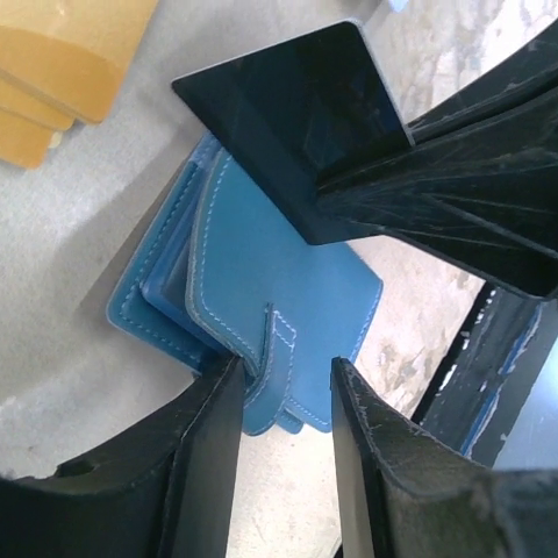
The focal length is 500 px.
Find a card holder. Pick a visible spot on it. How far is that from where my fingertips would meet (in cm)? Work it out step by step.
Where the fingertips would meet: at (285, 365), depth ≈ 14.8 cm
Card holder: at (278, 302), depth ≈ 16.5 cm
Ahead = object depth − fingertip depth = 16.5 − 14.8 = 1.7 cm
Right of the fingertips ≈ -0.3 cm
Down from the fingertips ≈ -1.8 cm
Distance = √(ahead² + right² + down²) = √(1.7² + (-0.3)² + (-1.8)²) = 2.5 cm
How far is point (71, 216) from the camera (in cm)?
14.5
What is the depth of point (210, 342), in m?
0.15
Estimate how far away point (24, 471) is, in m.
0.15
